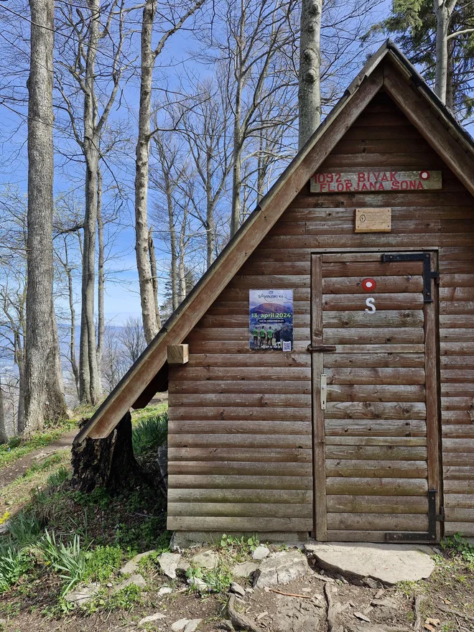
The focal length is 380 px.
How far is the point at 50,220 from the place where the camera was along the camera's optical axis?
9.62m

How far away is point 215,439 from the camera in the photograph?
424 centimetres

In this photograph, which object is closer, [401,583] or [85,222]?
[401,583]

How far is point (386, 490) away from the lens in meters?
4.07

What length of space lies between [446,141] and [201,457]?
411cm

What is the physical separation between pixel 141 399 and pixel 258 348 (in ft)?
4.77

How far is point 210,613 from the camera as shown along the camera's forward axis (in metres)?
3.43

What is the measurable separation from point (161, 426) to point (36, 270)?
16.7 ft

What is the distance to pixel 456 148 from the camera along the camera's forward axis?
12.3ft

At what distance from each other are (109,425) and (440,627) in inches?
134

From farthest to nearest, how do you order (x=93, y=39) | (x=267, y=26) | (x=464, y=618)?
(x=93, y=39) → (x=267, y=26) → (x=464, y=618)

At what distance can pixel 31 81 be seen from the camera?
9.27m

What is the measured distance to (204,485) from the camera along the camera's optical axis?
421cm

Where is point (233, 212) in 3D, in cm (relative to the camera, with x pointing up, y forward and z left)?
(382, 1423, 12)

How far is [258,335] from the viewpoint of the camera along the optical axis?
4.25 metres

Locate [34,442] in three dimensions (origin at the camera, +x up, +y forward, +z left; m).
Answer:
(-2.89, 8.74, 4.60)

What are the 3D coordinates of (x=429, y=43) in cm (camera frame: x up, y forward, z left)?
(837, 1179, -592)

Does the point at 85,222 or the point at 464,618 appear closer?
the point at 464,618

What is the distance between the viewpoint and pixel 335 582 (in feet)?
12.0

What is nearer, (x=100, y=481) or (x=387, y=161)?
(x=387, y=161)

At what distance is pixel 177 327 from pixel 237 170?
11.6 meters

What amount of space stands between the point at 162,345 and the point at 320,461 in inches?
82.5

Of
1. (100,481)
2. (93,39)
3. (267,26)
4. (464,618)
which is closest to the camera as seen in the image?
(464,618)
